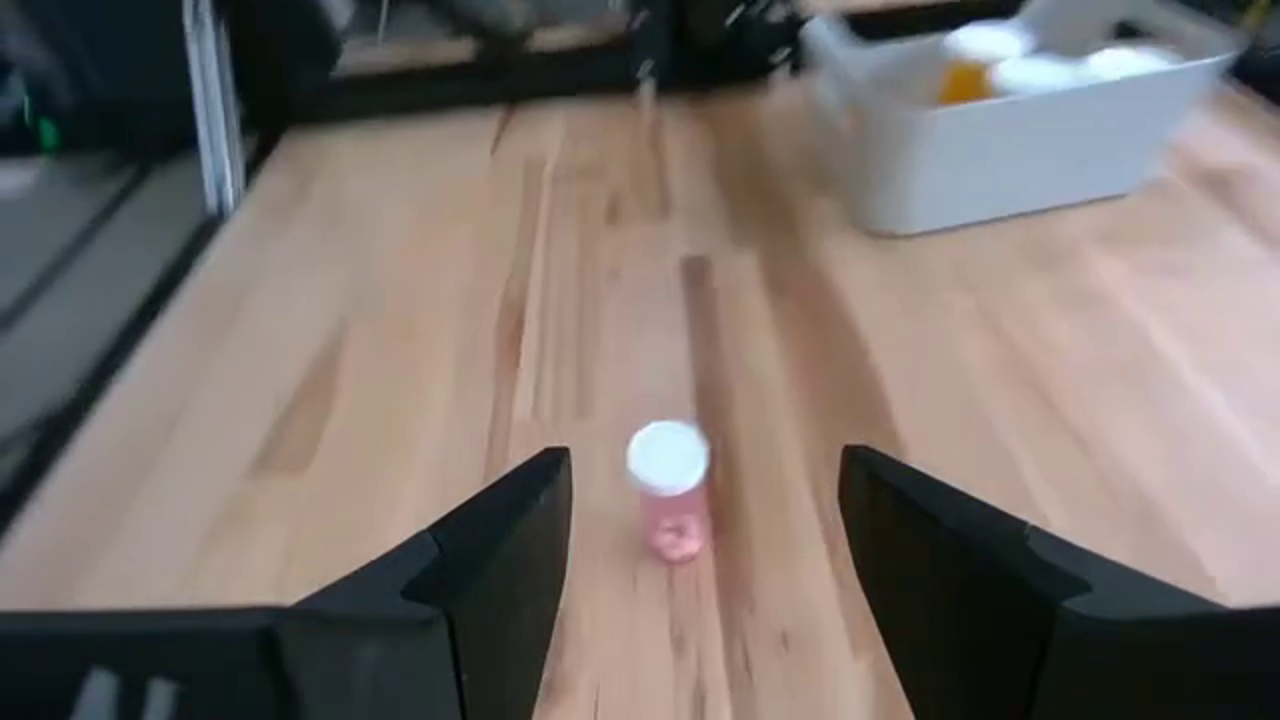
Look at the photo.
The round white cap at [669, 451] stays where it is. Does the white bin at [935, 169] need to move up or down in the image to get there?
down
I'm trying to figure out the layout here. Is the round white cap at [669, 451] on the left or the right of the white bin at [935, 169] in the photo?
left
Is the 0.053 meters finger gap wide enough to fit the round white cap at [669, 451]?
yes
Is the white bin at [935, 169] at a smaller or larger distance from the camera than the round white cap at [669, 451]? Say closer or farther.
farther
